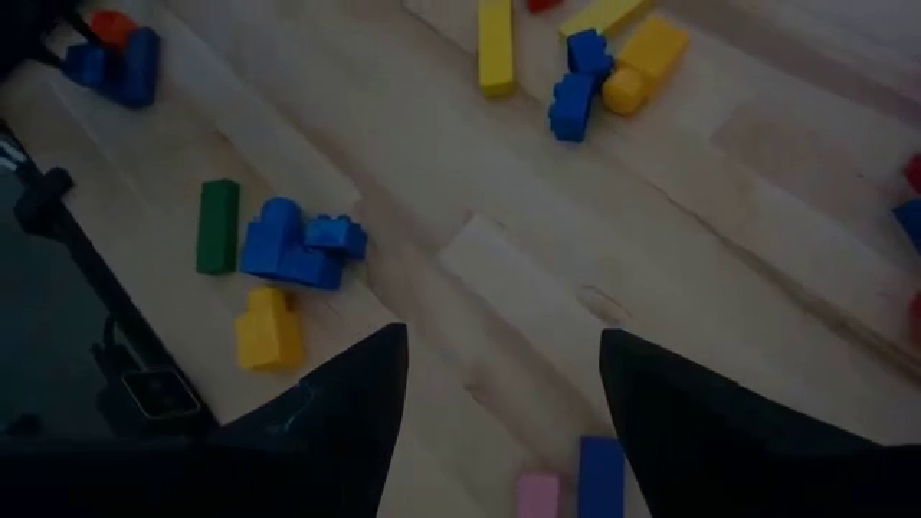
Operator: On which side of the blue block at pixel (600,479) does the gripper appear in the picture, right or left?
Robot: Left
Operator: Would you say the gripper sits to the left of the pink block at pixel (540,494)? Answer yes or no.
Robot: Yes
